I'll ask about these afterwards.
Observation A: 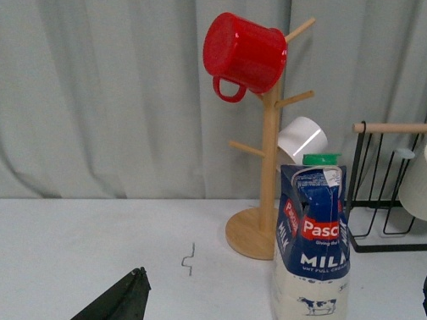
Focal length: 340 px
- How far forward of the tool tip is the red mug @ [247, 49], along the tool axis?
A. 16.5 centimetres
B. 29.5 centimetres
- B. 29.5 centimetres
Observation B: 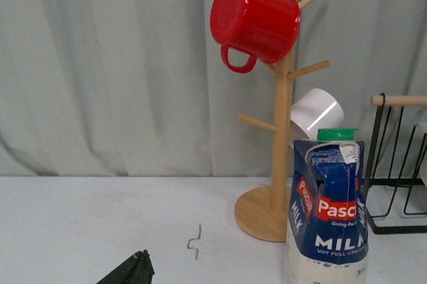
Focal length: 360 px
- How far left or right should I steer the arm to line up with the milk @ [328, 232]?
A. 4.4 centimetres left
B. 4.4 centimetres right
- B. 4.4 centimetres right
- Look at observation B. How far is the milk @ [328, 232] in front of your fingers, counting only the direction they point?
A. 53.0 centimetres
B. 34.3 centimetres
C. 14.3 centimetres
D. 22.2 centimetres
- C. 14.3 centimetres
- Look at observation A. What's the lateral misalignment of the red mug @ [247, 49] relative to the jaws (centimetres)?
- 1.1 centimetres left.
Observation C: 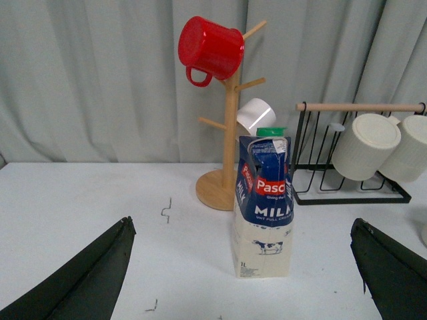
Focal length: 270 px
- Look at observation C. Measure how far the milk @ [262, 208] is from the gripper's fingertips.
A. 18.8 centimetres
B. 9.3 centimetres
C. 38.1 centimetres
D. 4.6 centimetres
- A. 18.8 centimetres
